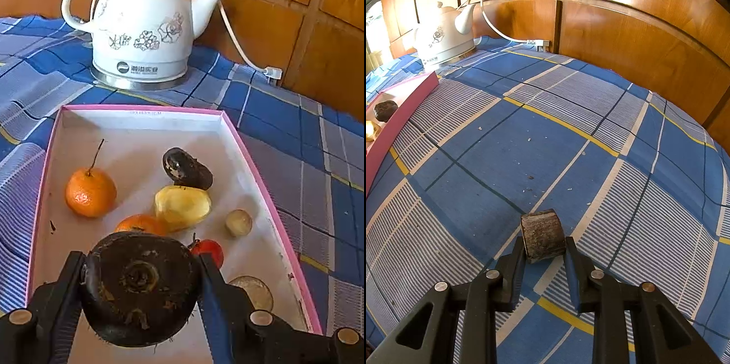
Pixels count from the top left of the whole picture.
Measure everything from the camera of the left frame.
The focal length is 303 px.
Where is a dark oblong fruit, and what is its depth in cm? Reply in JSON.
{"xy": [187, 169], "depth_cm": 25.3}
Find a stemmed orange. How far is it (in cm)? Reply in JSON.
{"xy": [91, 192], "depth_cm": 22.9}
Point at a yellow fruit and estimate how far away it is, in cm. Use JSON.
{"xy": [182, 207], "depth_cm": 22.9}
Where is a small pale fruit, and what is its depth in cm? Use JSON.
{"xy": [238, 222], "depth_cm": 23.4}
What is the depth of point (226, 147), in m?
0.324
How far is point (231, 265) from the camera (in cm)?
22.6
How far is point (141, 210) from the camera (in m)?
0.257
